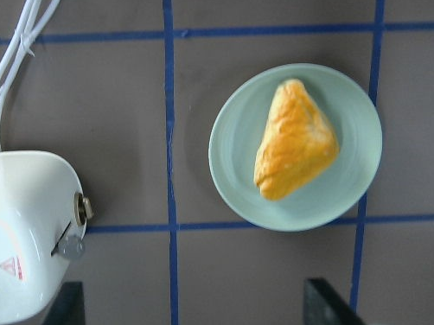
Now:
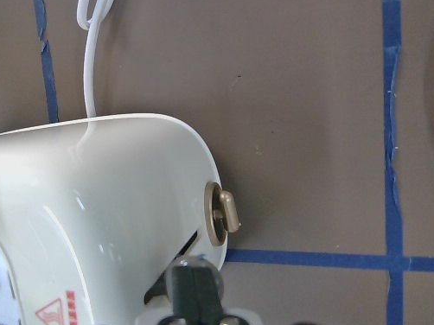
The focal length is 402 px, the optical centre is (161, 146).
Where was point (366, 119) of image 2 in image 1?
[158, 156]
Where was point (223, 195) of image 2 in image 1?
[84, 200]
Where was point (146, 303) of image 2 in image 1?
[52, 256]
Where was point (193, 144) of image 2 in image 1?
[66, 171]
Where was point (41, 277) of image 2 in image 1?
[3, 249]
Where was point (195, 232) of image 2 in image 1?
[70, 221]
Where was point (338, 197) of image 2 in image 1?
[145, 195]
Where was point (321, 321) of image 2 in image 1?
[137, 261]
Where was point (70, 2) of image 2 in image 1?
out of view
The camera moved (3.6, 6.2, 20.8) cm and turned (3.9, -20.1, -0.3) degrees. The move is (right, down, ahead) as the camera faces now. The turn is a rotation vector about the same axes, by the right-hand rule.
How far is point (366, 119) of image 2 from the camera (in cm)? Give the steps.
In image 1: (158, 156)
Lens distortion: small
With the camera's turn undone = (158, 156) rotated by (-3.9, 20.1, 0.3) degrees = (305, 186)
Shift in y = 186 - 119 = 67 px
Pixels from centre = 186 - 146 = 40 px
Depth = (focal length · move down - pixels from centre · move ahead) / shift = (402 · 6.2 - 40 · 20.8) / 67 = (2492.4 - 832) / 67 = 1660.4 / 67 = 24.8 cm
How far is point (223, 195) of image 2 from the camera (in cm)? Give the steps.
In image 1: (84, 200)
Lens distortion: small
With the camera's turn undone = (84, 200) rotated by (-3.9, 20.1, 0.3) degrees = (226, 228)
Shift in y = 228 - 195 = 33 px
Pixels from centre = 228 - 146 = 82 px
Depth = (focal length · move down - pixels from centre · move ahead) / shift = (402 · 6.2 - 82 · 20.8) / 33 = (2492.4 - 1705.6) / 33 = 786.8 / 33 = 23.8 cm
